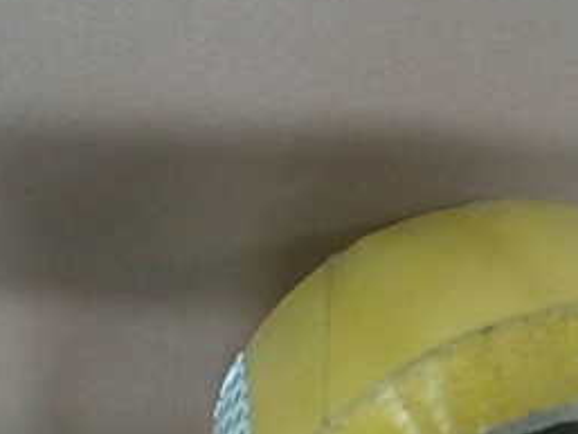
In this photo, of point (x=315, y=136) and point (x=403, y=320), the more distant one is point (x=315, y=136).
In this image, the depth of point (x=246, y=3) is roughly 14 centimeters.
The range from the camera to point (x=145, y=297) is 15 centimeters.
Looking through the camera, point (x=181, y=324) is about 15 centimeters away.
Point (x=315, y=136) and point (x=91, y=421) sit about 6 centimeters from each other.
